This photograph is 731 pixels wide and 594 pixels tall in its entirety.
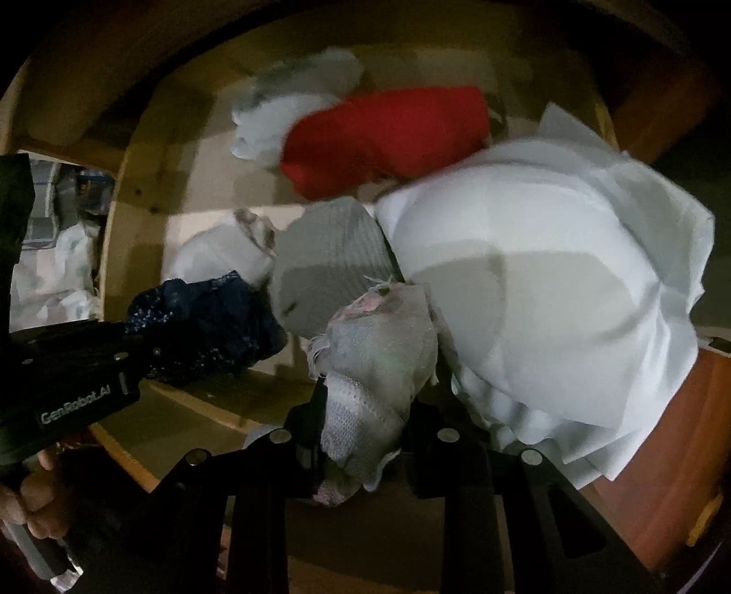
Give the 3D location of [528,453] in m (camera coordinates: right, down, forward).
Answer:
(0.048, 0.041, 0.064)

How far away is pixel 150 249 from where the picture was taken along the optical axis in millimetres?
221

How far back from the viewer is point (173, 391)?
0.145 m

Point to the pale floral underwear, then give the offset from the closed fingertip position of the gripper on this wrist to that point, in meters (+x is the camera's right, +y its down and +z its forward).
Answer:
(379, 361), offset (0.004, -0.020, -0.040)

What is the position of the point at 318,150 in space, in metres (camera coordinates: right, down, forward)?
(-0.024, -0.084, 0.129)

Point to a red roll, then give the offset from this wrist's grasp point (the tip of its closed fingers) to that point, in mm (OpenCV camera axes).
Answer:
[389,137], offset (12, -126, -2)

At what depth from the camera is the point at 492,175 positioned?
0.297 feet

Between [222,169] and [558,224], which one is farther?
[222,169]

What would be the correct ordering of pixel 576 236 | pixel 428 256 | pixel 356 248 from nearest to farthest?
pixel 576 236, pixel 428 256, pixel 356 248

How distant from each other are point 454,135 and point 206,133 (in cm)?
24.7

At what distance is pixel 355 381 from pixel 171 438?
108 millimetres

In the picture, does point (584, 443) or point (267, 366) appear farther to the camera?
point (267, 366)

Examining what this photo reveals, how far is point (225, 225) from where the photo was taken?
163 mm

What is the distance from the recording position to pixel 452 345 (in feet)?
0.361

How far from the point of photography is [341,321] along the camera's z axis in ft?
0.343

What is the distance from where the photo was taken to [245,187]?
0.206 m

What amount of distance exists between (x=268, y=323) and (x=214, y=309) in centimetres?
3.7

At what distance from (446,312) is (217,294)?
0.128m

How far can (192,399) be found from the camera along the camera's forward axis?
140 millimetres
